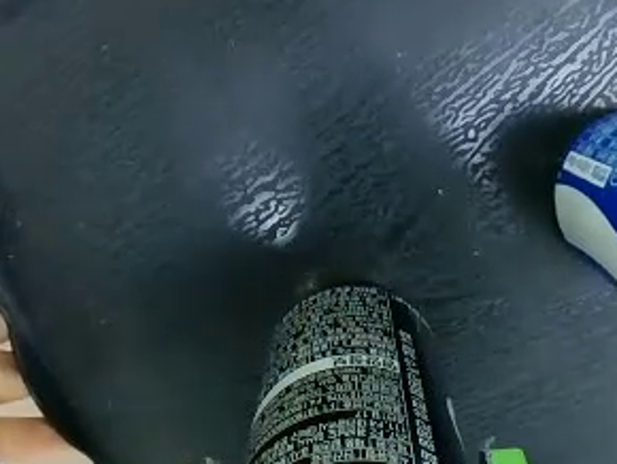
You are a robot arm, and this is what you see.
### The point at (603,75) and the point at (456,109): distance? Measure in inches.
Around 2.1 in, point to point.

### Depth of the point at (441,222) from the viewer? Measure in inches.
Looks like 10.6 in.

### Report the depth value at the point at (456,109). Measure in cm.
It's about 26.0 cm away.

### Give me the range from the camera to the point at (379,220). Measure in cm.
Estimated at 27.0 cm.

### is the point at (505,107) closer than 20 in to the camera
Yes

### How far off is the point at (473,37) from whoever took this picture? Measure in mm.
Approximately 253 mm.

